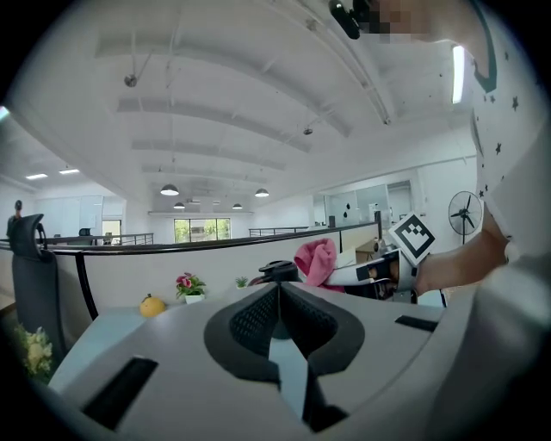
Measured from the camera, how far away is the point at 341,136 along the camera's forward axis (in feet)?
10.641

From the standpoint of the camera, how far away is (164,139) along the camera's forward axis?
101.67 inches

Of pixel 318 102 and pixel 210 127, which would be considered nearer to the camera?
pixel 318 102

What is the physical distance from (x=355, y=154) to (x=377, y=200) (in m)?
2.132

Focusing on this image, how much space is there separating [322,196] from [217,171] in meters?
4.583

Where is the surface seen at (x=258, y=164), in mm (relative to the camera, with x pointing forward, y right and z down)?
(4666, -664, -2014)

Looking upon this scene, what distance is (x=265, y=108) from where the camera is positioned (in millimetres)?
2450

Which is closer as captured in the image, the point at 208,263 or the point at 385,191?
the point at 208,263

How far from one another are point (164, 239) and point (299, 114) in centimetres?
698.3

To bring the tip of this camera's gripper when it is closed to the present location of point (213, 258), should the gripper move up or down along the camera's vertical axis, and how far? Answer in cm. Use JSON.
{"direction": "down", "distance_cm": 13.5}

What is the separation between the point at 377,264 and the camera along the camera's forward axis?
15.8cm

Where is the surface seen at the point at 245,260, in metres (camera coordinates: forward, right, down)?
(0.649, -0.159, 0.220)

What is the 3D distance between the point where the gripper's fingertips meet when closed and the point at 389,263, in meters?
0.167

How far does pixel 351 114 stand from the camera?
238.0 centimetres

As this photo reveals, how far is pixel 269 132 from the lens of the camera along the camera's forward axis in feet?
10.744

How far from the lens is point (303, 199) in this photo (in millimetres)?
4911

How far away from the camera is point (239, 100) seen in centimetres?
212.7

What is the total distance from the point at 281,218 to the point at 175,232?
4799mm

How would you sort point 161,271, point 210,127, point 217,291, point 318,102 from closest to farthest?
point 161,271, point 217,291, point 318,102, point 210,127

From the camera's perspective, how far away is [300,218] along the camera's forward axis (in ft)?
16.428

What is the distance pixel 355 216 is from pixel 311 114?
13.136ft

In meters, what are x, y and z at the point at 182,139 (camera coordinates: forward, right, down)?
(2.895, -2.687, -2.240)

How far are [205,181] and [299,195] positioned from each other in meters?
4.045

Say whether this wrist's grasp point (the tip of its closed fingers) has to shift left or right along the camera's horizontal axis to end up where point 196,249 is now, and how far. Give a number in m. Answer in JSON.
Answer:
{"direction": "left", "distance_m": 0.363}

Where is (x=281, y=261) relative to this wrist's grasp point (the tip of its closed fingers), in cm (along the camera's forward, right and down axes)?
(26.8, 0.9, 7.6)

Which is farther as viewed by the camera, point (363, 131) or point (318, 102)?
point (363, 131)

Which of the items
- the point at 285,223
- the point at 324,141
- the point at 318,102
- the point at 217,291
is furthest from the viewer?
the point at 285,223
